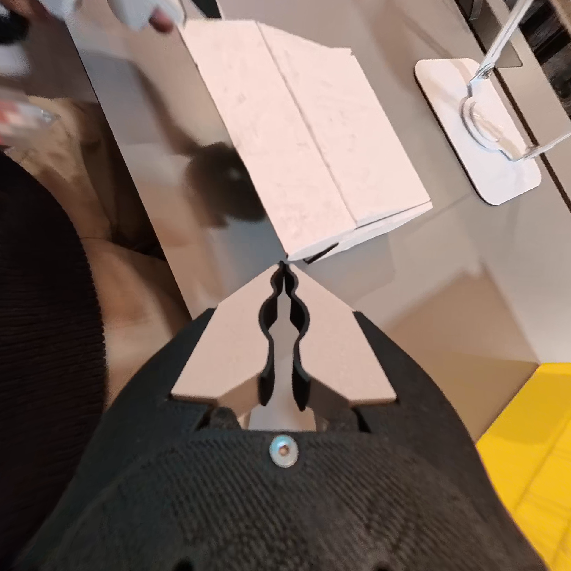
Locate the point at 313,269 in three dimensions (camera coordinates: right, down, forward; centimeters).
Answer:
(2.5, -1.4, 21.3)

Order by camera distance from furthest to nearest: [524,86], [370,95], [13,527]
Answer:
1. [524,86]
2. [370,95]
3. [13,527]

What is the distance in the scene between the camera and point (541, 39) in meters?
1.481

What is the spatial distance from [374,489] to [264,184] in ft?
0.434

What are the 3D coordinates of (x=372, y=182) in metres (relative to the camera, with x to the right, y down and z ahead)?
(0.061, -0.072, 0.168)

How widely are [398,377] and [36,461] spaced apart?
8.47 inches

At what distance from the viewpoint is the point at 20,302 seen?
0.503ft

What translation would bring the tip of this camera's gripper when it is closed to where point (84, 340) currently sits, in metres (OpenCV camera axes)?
(-0.155, 0.057, 0.031)

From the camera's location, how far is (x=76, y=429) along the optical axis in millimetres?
170

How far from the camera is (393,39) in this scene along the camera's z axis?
32.9 centimetres

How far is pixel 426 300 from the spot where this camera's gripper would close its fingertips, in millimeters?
177

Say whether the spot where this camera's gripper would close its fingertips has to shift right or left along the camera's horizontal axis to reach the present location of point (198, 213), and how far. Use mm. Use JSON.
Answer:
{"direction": "left", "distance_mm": 69}

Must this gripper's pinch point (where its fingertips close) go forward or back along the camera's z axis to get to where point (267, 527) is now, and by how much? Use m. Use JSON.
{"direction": "back", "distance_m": 0.112}

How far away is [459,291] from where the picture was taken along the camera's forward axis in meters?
0.266

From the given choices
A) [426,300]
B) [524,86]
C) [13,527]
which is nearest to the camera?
[13,527]

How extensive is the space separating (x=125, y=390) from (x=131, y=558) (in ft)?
0.122

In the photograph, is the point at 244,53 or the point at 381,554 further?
the point at 244,53

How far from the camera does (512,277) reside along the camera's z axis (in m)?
0.302

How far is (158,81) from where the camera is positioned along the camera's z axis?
0.667ft

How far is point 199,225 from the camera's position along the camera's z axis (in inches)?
7.42

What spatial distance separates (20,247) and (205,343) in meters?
0.182

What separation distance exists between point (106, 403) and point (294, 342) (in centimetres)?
16.5

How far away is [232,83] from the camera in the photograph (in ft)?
0.460

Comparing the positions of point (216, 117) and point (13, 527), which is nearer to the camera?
point (13, 527)

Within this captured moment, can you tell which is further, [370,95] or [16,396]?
[370,95]

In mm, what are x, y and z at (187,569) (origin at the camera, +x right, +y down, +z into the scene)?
(-16, 45, 38)

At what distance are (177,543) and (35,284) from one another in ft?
0.675
